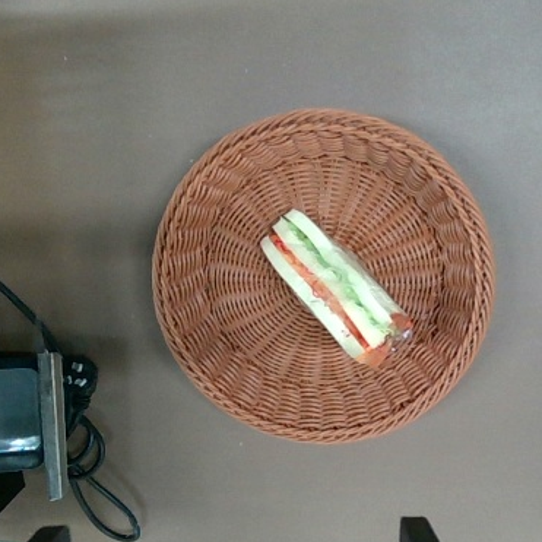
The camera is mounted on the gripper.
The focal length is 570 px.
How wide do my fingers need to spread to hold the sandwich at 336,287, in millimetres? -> Approx. 54 millimetres.
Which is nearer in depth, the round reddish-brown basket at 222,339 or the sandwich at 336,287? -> The sandwich.
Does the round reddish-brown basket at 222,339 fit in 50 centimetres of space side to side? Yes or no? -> Yes.
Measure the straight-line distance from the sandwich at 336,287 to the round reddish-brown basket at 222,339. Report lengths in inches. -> Approx. 6.0 inches.
